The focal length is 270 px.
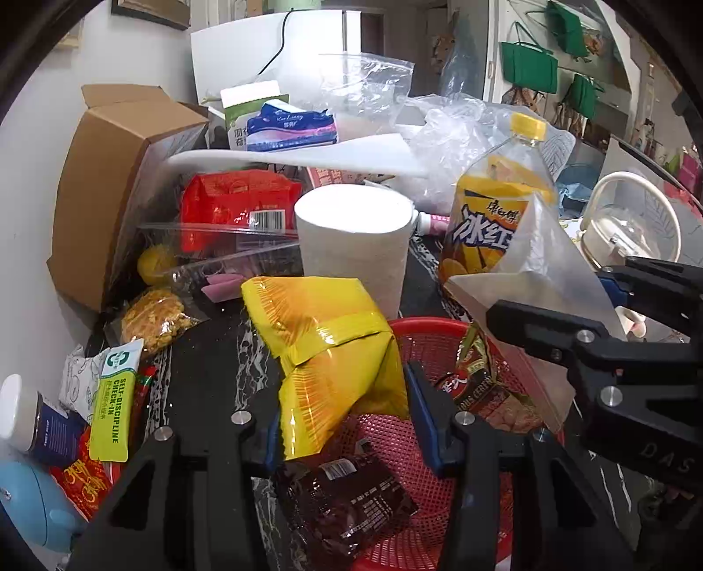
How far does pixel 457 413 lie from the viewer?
0.076 metres

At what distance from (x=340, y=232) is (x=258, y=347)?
0.150 meters

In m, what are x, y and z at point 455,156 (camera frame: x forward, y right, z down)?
(0.296, 0.137, -0.183)

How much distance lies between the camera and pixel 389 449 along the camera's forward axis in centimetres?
17.5

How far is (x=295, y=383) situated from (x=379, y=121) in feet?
1.631

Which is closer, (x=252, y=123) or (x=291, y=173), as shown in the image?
(x=291, y=173)

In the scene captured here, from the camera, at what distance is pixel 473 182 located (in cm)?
18.5

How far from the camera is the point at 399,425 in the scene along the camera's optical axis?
18.8cm

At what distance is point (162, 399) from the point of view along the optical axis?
0.195 metres

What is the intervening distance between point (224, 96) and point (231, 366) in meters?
0.479

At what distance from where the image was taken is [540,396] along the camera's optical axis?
0.093 meters

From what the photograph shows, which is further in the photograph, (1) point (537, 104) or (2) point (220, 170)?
(1) point (537, 104)

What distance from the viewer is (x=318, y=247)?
0.158m

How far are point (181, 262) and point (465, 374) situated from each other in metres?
0.303

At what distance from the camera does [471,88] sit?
1.306 m

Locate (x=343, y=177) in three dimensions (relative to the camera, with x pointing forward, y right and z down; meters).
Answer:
(0.368, -0.010, -0.176)

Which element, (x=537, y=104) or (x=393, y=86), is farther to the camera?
(x=537, y=104)

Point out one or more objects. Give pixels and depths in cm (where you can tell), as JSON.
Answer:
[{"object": "red packet", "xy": [237, 207], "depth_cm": 26.7}, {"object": "white paper roll", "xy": [352, 237], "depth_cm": 14.3}, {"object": "white-capped jar", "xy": [27, 417]}, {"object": "red mesh basket", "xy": [433, 326]}, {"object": "yellow-capped iced tea bottle", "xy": [495, 220], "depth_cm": 18.8}, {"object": "dark brown snack packet", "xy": [347, 496]}]
